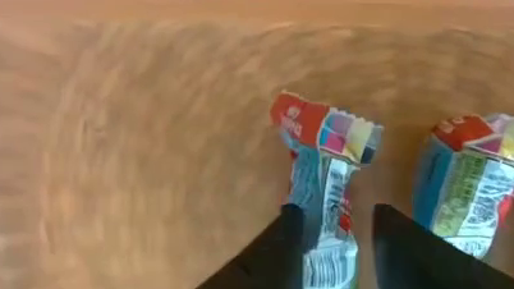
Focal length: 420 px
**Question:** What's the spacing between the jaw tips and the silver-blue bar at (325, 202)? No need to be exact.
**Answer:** 1 cm

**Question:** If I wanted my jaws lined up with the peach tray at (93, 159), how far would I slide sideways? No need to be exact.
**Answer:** left: 8 cm

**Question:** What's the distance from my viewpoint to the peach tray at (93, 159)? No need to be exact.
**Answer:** 14 cm

